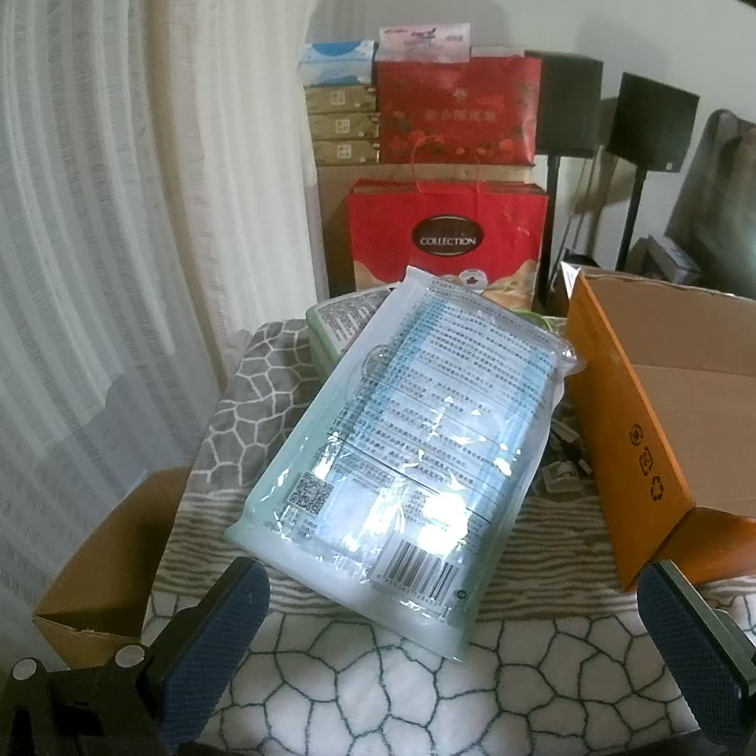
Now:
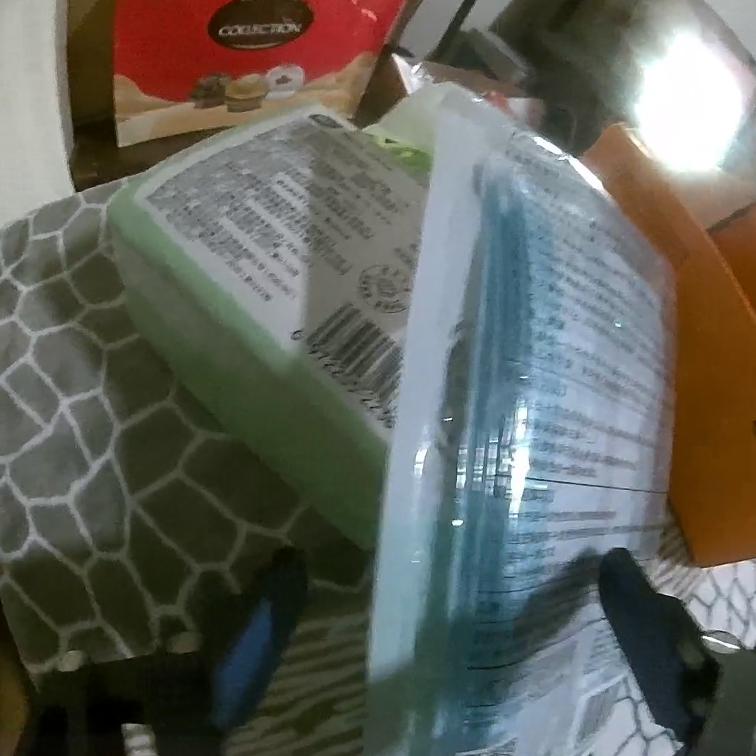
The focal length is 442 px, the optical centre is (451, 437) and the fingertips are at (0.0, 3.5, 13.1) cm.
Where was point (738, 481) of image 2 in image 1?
[630, 488]
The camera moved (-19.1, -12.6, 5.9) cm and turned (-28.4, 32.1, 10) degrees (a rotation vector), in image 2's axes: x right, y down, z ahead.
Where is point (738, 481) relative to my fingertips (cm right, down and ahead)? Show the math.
In image 1: (630, 488)
Lens distortion: too large to triangulate
Depth by eye ≈ 19.1 cm
Right of the camera ≈ 14.7 cm
Down from the camera ≈ 2.3 cm
Offset = (right, down, depth) - fingertips = (14.7, 2.3, 19.1) - (0.0, 3.5, 13.1) = (14.7, -1.2, 6.0) cm
Is that point where the fingertips would close? no
